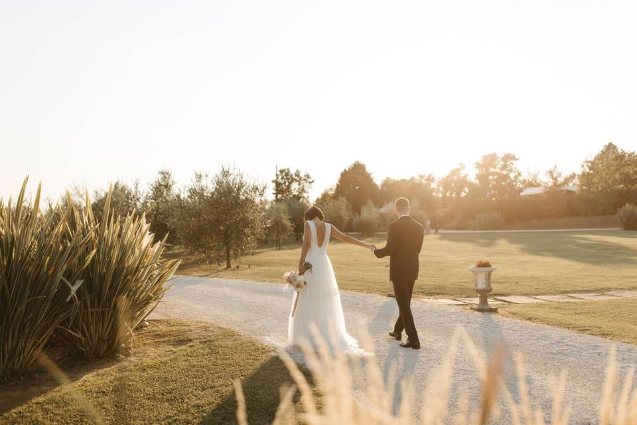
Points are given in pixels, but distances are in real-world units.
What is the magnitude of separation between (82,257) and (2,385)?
193 centimetres

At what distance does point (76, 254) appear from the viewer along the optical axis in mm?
6691

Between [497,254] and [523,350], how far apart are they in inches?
950

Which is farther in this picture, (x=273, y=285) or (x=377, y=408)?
(x=273, y=285)

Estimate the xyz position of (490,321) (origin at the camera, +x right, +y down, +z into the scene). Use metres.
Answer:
(3.74, 2.37, 10.25)

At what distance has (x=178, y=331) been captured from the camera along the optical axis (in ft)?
30.8

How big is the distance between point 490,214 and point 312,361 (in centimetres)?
6148

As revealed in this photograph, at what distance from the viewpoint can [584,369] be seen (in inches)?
265

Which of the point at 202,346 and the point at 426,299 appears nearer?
the point at 202,346

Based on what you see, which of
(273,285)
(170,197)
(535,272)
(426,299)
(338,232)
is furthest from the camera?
(170,197)

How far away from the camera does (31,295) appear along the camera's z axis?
6.20 metres

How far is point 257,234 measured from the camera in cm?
2681

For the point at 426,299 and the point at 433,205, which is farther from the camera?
the point at 433,205

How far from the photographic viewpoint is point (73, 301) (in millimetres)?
6973

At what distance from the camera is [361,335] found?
355 inches

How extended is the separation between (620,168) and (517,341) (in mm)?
62026

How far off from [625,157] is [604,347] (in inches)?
2588

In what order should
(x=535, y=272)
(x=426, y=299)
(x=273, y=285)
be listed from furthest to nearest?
(x=535, y=272) → (x=273, y=285) → (x=426, y=299)

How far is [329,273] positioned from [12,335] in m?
4.78

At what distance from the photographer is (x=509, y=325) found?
32.2 feet

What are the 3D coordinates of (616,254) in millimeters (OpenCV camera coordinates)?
(16776, 2370, 26422)

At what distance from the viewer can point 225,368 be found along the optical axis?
6.87m

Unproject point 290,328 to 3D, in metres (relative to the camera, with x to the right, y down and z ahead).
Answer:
(-0.48, 2.03, 8.23)
